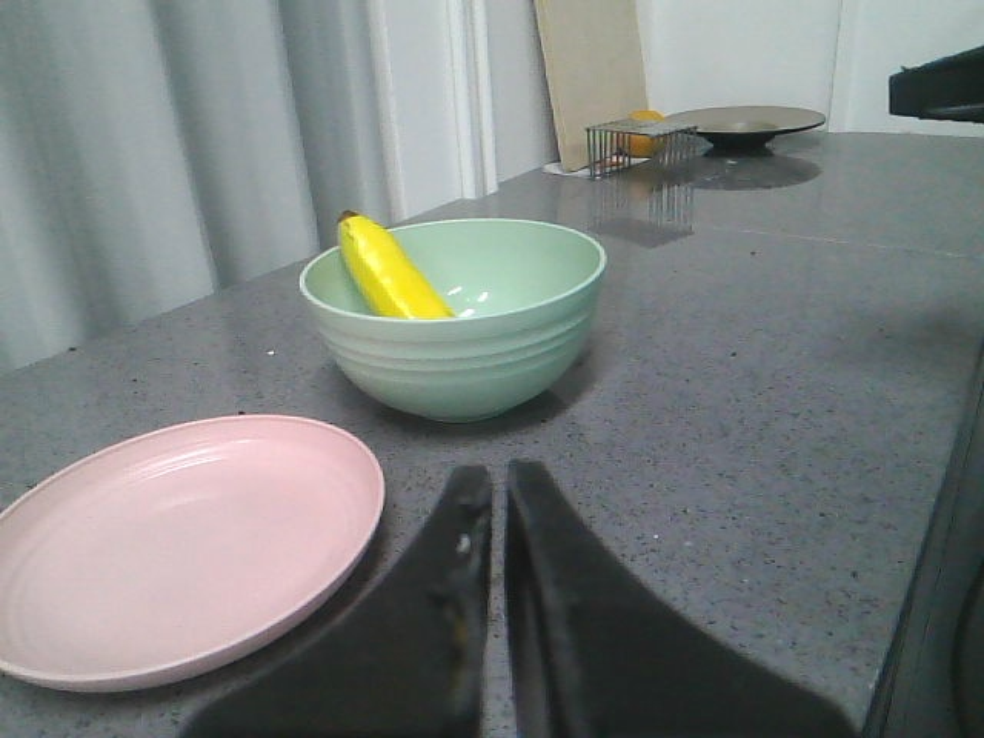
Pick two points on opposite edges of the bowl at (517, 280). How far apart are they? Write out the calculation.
Physical size ≈ 16.6 cm
Edges: (314, 320), (591, 320)
Size in the image = 591 − 314 = 277 px
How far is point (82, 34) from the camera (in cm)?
62.2
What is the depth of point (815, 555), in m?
0.368
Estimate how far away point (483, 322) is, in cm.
41.1
